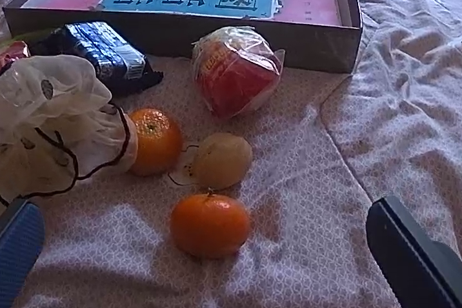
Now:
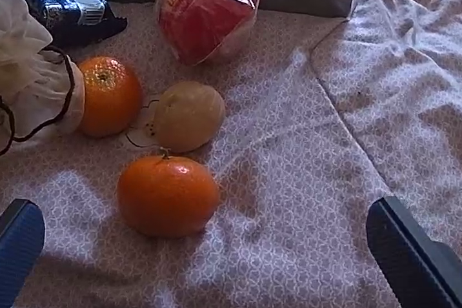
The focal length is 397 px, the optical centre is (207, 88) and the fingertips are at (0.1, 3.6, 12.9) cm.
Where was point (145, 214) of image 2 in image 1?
[194, 240]
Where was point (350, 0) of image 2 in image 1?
[354, 58]
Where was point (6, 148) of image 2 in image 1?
[71, 186]
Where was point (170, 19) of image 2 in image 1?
[207, 79]
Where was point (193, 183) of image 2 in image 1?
[232, 215]
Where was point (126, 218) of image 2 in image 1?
[177, 243]
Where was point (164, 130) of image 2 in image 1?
[203, 171]
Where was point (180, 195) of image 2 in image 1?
[222, 225]
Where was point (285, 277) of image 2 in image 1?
[302, 287]
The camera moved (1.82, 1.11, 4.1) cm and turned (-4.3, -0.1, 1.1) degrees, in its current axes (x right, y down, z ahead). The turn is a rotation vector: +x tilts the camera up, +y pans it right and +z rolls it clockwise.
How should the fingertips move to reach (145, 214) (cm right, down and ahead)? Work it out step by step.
Same point in image 1: (194, 240)
Lens distortion: small
Without the rotation = (194, 240) rotated by (4.3, 0.1, -1.1) degrees = (198, 207)
Shift in x = 198 - 145 = 53 px
Pixels from centre = 198 - 207 = -9 px
Depth = (focal length * move right - pixels from centre * move ahead) / shift = (397 * 1.82 - (-9) * 4.1) / 53 = (722.54 - (-36.9)) / 53 = 759.44 / 53 = 14.3 cm
Right of the camera: about -2.3 cm
Down from the camera: about 4.7 cm
From the fingertips = (right, down, depth) - fingertips = (-2.3, 4.7, 14.3) - (0.1, 3.6, 12.9) = (-2.4, 1.1, 1.4) cm
Between the fingers? maybe
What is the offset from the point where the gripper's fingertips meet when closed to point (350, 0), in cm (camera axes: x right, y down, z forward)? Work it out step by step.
Same point in image 1: (354, 58)
Lens distortion: too large to triangulate
Depth by eye: about 23.7 cm
Right of the camera: about 9.1 cm
Down from the camera: about -5.6 cm
From the fingertips = (right, down, depth) - fingertips = (9.1, -5.6, 23.7) - (0.1, 3.6, 12.9) = (9.0, -9.2, 10.8) cm
Between the fingers? no
